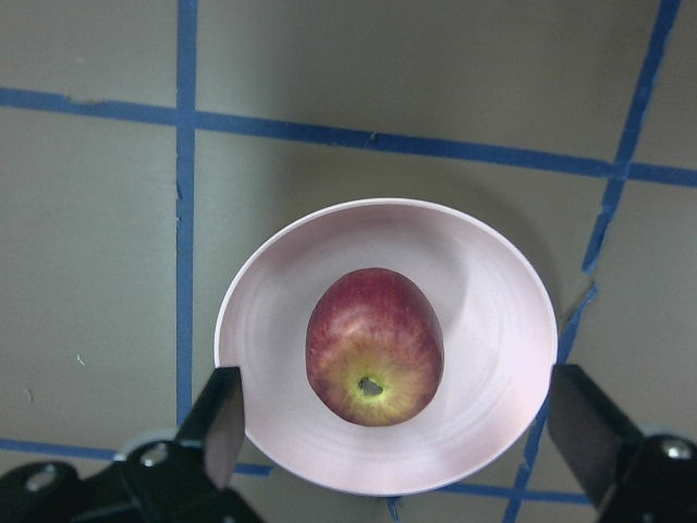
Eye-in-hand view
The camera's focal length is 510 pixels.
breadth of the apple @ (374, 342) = 6.6 cm.
